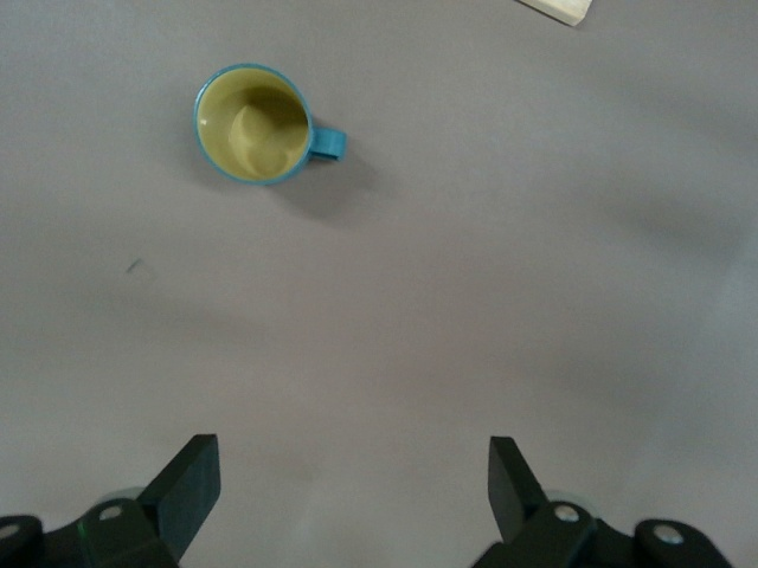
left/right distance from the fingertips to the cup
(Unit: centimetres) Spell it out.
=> Left ten centimetres
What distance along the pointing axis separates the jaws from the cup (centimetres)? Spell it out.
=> Twenty-six centimetres
